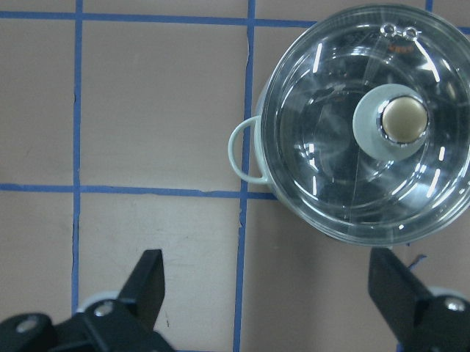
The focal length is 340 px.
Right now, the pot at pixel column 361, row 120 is 20 cm from the gripper tips.
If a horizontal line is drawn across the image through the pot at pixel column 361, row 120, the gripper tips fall below it.
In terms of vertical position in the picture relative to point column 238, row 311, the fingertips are further up.
